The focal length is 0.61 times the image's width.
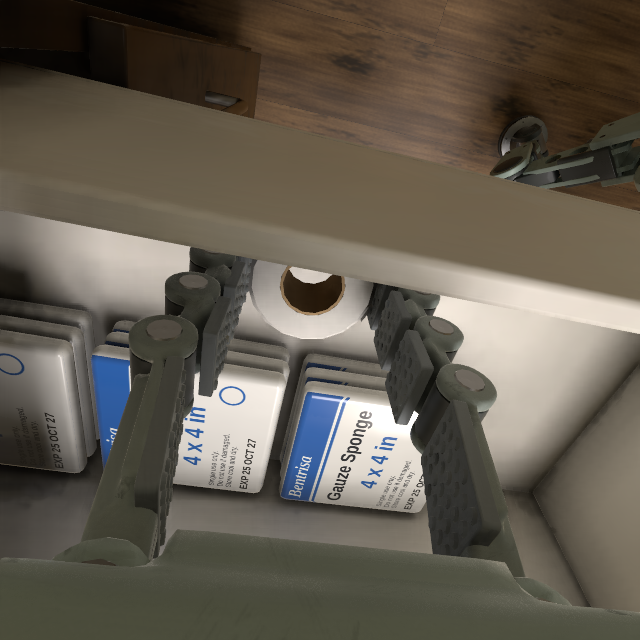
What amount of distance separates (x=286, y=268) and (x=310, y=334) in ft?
0.101

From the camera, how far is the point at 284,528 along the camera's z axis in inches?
9.90

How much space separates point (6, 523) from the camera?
0.721 ft

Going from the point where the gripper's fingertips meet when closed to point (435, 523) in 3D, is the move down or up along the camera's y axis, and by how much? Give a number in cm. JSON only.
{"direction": "down", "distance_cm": 5.6}

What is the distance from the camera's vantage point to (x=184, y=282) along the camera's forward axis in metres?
0.109

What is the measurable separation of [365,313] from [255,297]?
0.145 ft

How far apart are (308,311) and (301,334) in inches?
0.43

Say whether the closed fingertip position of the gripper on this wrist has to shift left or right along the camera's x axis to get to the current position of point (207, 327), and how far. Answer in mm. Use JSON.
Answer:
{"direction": "left", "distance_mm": 25}

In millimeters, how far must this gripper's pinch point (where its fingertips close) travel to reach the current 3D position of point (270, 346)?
91

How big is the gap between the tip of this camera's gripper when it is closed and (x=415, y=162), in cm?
7.6

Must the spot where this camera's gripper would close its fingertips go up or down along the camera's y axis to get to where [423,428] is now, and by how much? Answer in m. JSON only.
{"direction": "down", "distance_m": 0.041}

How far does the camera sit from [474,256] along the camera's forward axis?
83 mm

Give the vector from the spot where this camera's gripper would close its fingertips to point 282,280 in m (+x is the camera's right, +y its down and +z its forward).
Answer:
(-0.012, -0.003, -0.001)

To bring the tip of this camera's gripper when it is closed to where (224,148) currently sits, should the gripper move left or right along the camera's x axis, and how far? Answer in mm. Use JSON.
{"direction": "left", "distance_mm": 25}

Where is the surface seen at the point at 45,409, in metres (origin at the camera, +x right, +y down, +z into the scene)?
(-0.148, 0.048, 0.214)

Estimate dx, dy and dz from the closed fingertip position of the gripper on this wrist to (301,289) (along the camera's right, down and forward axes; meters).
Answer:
(-0.005, -0.001, 0.021)

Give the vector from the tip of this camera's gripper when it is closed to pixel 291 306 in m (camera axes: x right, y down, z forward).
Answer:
(-0.009, 0.007, 0.005)

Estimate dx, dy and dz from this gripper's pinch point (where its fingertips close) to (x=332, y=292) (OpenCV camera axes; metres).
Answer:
(0.008, 0.001, 0.013)

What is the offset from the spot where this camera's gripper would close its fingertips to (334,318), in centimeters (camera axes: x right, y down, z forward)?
(0.8, 1.1, 0.8)

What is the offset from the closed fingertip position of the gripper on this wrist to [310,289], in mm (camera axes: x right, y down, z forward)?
(-2, -1, 23)
